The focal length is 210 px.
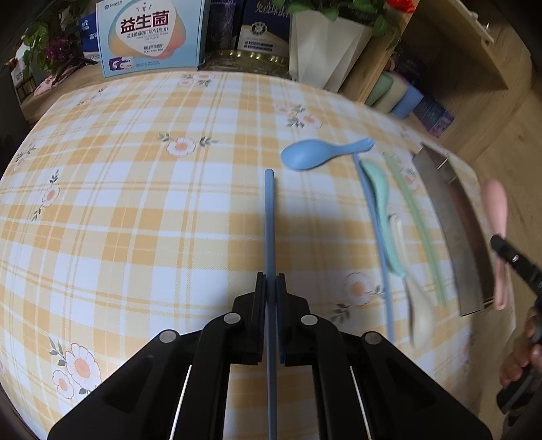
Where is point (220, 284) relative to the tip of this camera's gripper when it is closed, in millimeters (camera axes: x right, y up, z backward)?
(-35, -7, -10)

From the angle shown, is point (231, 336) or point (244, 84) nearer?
point (231, 336)

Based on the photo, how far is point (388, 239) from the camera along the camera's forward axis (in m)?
0.189

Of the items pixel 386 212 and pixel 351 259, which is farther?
pixel 386 212

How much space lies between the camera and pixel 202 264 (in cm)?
14.4

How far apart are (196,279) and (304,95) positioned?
32.7 cm

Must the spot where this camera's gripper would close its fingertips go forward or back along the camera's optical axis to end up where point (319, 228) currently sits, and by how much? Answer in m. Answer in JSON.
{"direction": "forward", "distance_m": 0.050}

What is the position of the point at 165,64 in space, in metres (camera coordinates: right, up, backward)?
(-0.238, 0.368, -0.325)

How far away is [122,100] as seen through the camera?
0.712 feet

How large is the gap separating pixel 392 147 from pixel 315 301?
29.5 cm

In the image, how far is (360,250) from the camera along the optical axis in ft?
0.590

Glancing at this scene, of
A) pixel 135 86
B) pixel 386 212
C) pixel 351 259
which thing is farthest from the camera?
pixel 135 86

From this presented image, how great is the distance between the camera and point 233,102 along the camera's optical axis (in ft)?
0.815

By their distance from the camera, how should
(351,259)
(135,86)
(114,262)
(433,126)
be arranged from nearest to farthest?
(114,262) → (351,259) → (135,86) → (433,126)

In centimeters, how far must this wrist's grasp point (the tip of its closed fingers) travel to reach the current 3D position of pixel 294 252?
4.2

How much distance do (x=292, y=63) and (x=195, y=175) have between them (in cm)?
36.6

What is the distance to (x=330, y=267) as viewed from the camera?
0.543 ft

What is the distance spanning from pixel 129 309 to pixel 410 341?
0.801 feet

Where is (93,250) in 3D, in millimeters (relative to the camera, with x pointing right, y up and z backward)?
(-144, -21, -125)

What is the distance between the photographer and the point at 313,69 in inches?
12.79

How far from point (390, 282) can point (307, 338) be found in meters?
0.142

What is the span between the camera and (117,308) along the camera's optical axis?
11.2 centimetres

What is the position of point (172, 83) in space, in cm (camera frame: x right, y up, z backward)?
(-15.7, 23.2, -25.5)

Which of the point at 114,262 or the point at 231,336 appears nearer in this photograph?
the point at 231,336

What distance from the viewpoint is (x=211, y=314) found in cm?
12.9

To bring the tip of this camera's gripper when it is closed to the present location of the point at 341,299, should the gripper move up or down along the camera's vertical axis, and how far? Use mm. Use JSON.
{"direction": "down", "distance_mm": 25}

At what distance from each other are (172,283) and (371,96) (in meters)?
0.511
